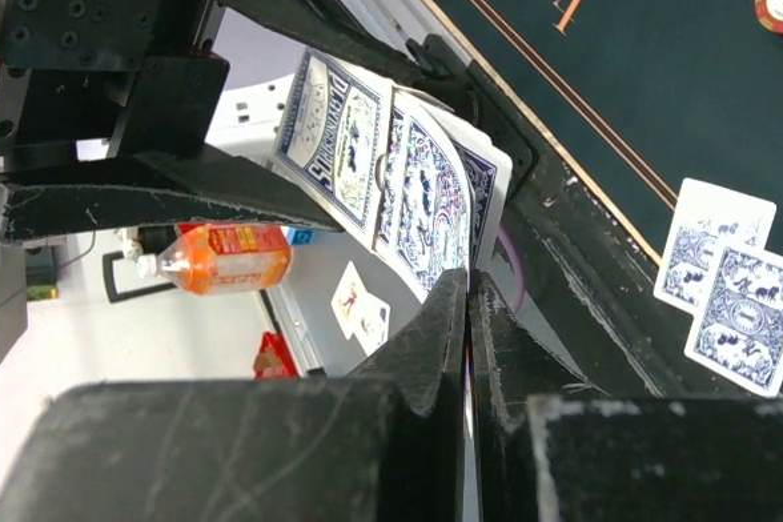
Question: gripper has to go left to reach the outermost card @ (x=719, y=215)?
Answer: no

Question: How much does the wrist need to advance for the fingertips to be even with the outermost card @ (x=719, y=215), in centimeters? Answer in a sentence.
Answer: The approach depth from the fingertips to the outermost card @ (x=719, y=215) is about 17.3 cm.

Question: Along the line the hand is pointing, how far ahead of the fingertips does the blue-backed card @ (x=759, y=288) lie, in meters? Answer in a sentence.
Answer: Looking down the gripper's axis, the fingertips are behind the blue-backed card @ (x=759, y=288) by 0.128 m.

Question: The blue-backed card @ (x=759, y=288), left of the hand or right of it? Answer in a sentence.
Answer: With respect to the fingers, the blue-backed card @ (x=759, y=288) is located on the right.

